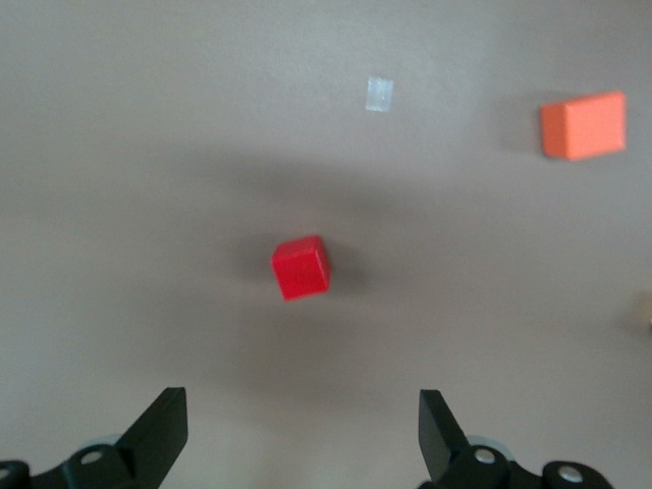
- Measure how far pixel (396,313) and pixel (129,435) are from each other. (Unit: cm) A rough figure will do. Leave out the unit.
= 38
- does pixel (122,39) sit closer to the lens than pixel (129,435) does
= No
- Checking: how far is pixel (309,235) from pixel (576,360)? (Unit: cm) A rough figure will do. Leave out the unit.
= 36
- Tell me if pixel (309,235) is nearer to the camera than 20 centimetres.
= No
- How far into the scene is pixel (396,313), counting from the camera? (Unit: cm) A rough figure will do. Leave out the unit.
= 47
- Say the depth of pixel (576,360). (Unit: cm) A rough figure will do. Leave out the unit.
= 48
